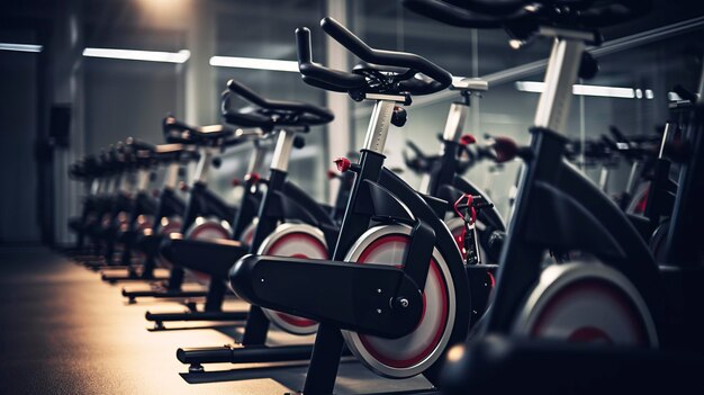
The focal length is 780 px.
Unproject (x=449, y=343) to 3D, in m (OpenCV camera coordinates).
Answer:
(0.29, 0.43, 2.30)

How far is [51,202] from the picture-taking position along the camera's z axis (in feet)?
36.2

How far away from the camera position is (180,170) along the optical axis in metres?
5.86

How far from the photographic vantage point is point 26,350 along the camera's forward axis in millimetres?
3342

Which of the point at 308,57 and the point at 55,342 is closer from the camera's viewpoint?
the point at 308,57

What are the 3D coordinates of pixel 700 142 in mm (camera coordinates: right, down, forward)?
(838, -133, 1874)

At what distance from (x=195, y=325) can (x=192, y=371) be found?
1.23 metres

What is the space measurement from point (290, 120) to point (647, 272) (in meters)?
1.88

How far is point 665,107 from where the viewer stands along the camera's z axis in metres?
4.87

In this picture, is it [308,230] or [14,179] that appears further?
[14,179]

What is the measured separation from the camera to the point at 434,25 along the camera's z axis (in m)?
7.33

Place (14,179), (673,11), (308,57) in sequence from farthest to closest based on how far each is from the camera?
(14,179)
(673,11)
(308,57)

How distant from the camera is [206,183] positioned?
4.83m

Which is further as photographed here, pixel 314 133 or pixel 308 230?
pixel 314 133

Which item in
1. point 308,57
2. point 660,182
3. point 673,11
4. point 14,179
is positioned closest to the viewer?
point 308,57

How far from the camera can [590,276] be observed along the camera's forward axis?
152cm

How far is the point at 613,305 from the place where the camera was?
5.11 feet

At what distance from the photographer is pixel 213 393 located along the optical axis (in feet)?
8.21

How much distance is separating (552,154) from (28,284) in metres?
5.61

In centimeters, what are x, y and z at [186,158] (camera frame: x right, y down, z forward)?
(-117, -28, 548)

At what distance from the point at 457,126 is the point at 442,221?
0.90 m

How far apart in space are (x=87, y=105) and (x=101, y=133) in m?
0.45

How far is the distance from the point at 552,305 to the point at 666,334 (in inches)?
13.3
